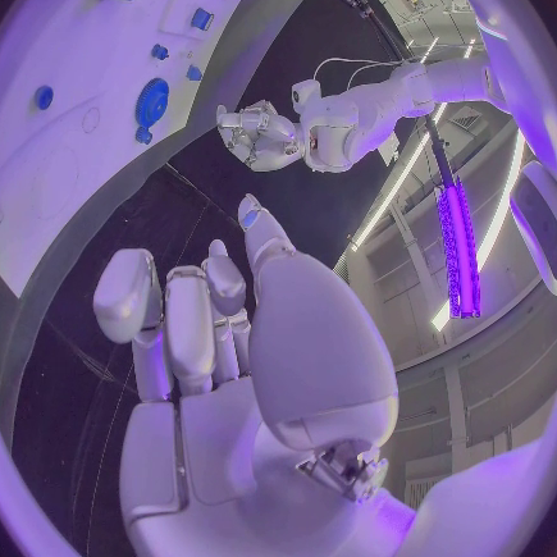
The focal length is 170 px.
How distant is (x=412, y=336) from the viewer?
7.360 feet

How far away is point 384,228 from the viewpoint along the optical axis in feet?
9.230

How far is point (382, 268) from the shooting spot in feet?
9.241

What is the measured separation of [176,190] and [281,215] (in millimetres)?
650

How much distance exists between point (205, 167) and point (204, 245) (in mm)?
378

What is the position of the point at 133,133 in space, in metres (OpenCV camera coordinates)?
(-0.211, -0.170, 0.162)

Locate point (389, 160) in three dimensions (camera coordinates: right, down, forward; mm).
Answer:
(845, -696, 1029)

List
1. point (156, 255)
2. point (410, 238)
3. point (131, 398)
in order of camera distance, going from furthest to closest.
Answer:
point (410, 238) → point (156, 255) → point (131, 398)

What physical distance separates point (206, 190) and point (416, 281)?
3.033 meters

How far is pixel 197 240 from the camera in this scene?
833 millimetres

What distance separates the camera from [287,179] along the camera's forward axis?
3.296ft

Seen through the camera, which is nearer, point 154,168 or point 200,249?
point 154,168

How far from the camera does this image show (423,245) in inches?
85.24

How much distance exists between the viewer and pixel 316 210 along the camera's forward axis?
3.716 ft

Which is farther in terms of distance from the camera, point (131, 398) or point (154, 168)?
point (131, 398)

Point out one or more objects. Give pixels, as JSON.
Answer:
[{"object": "board", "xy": [45, 182]}]

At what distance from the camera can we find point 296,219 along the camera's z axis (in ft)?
3.707

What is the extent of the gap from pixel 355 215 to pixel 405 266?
2.015m
